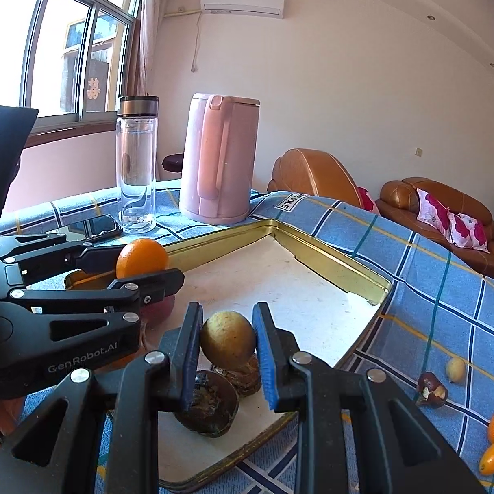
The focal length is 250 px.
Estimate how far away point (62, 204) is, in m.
0.39
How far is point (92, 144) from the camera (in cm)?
141.4
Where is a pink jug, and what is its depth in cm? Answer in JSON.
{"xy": [223, 124], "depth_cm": 32.0}
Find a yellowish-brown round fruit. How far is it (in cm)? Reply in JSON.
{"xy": [227, 338], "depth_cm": 10.0}
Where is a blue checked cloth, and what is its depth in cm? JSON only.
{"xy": [420, 340], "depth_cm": 21.5}
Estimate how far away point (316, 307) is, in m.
0.26
